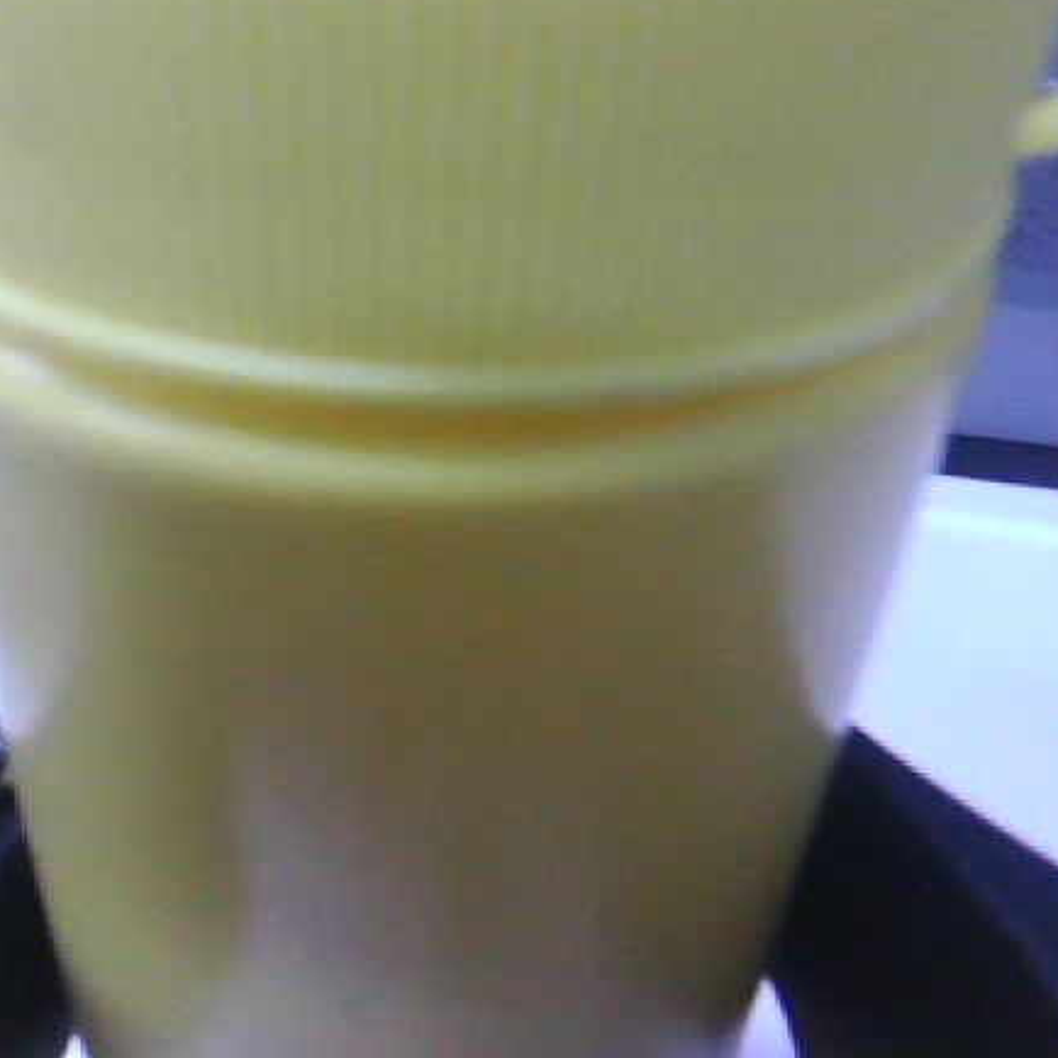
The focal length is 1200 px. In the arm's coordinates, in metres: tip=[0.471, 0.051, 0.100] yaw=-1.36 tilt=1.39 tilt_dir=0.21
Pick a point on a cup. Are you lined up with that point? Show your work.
Cup: at (437, 301)
Spot straight below the gripper: below the picture
Offset right in the picture ≈ 0.001 m
Offset up in the picture ≈ -0.020 m, ignoring height (the point only appears above the landing spot because of the viewpoint)
Picture right, in the arm's axes = (cos(yaw), sin(yaw)) = (cos(-1.36), sin(-1.36)) = (0.209, -0.978)
Picture up, in the arm's axes = (-sin(yaw), cos(yaw)) = (0.978, 0.209)
Move = offset right · picture right + offset up · picture up = 0.001 · (0.209, -0.978) + (-0.020) · (0.978, 0.209) = (-0.019, -0.005) m
Goal = tip + move = (0.471, 0.051) + (-0.019, -0.005) = (0.452, 0.046) m
Distance to move = √((-0.019)² + (-0.005)²) = 0.01965 m
Lined up (within 0.02 m)? 0.01965 < 0.02, so yes
